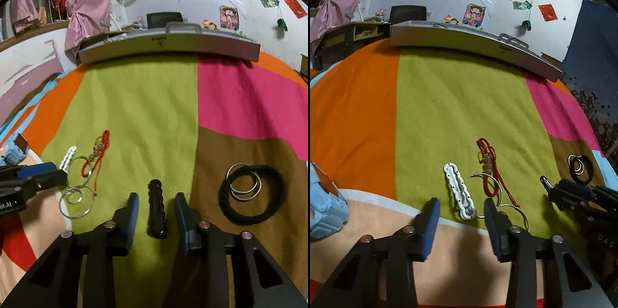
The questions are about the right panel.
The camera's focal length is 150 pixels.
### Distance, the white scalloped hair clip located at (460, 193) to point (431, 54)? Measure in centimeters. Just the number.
19.8

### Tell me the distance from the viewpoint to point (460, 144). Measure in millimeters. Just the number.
158

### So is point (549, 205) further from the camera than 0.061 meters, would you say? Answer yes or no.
yes

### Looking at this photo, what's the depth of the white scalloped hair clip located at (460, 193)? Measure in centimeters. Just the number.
12.7

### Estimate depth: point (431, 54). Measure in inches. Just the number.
7.0

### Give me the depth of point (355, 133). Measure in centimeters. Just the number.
11.4

